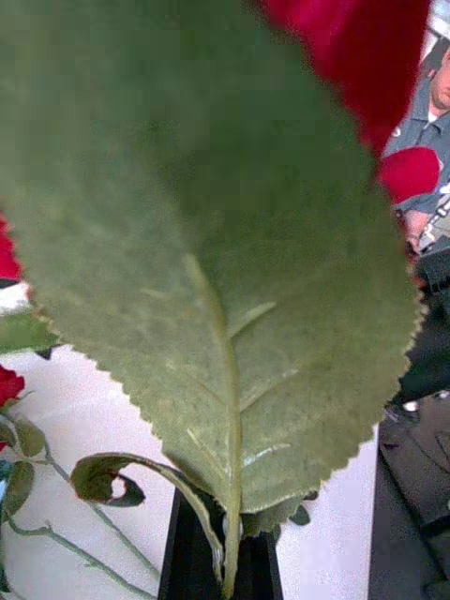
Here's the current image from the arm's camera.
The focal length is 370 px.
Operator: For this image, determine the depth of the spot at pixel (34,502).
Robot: 40.3 centimetres
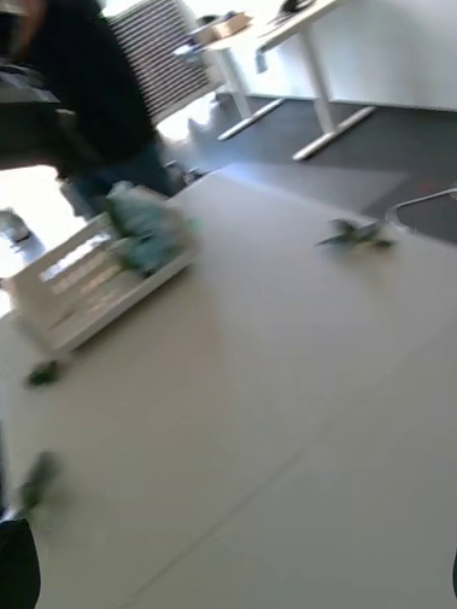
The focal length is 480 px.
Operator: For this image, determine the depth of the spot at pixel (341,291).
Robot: 71.3 centimetres
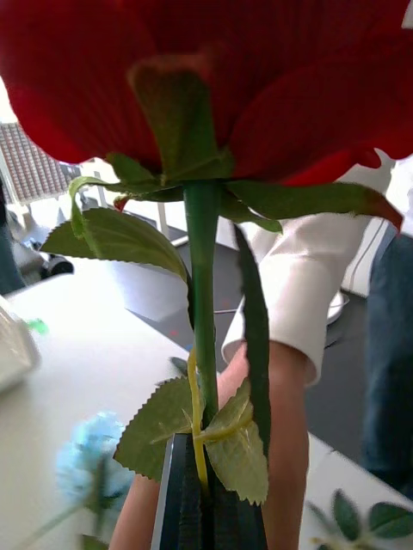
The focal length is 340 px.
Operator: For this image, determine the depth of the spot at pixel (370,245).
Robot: 178.9 centimetres
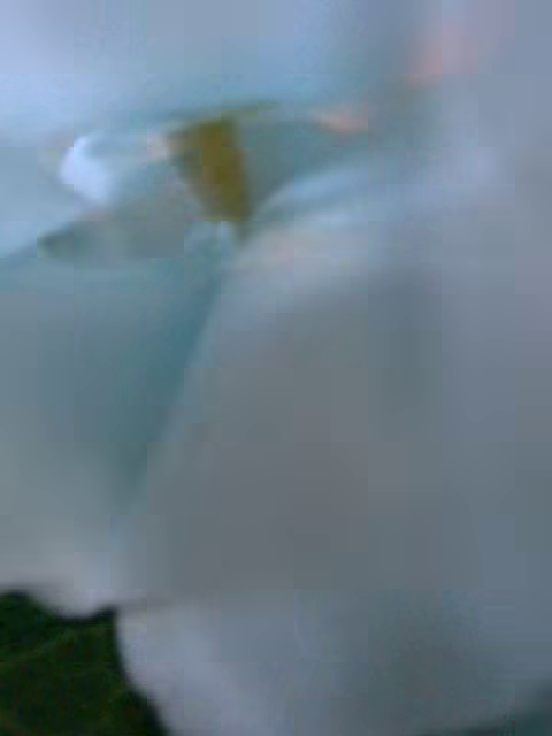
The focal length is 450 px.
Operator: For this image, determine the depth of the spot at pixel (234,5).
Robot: 11.8 centimetres
